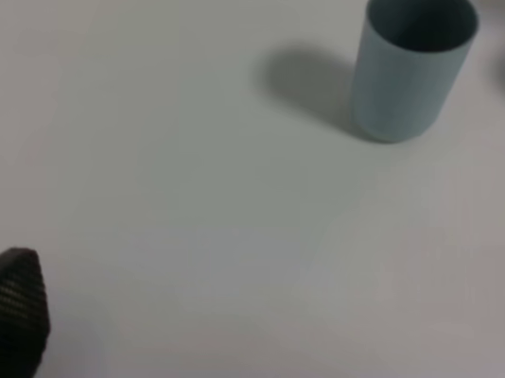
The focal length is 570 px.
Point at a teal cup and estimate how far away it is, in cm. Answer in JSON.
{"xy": [421, 25], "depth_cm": 38.9}
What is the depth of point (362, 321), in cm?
33.7
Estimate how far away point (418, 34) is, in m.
0.40
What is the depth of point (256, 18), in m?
0.50
